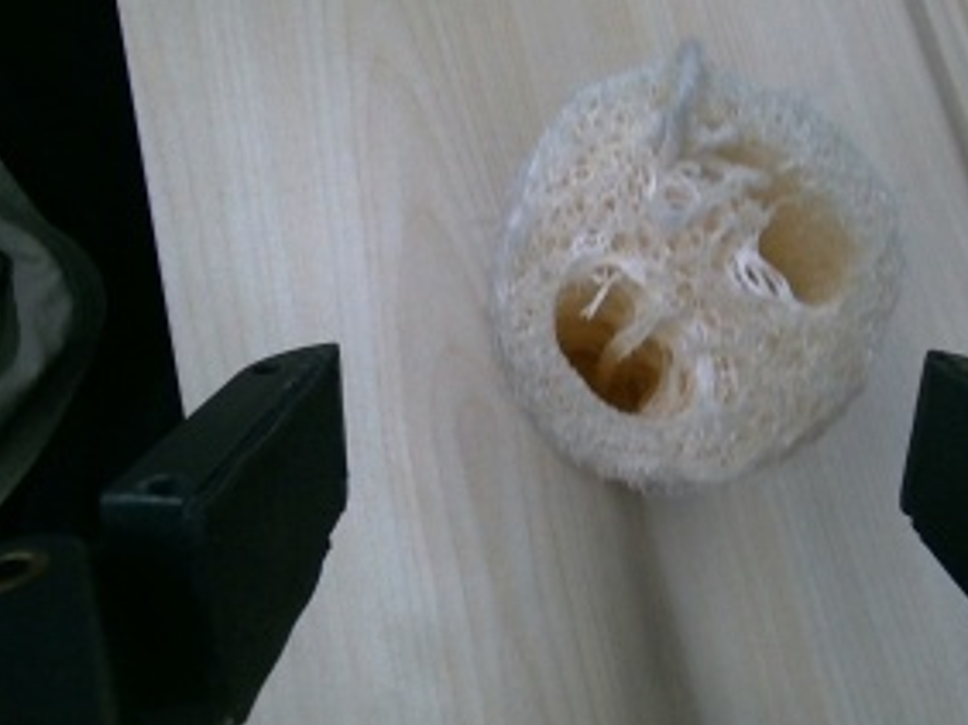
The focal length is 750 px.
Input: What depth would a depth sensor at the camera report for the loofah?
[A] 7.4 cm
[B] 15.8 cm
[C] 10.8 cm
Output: [C] 10.8 cm
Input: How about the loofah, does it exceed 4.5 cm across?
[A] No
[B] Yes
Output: [B] Yes
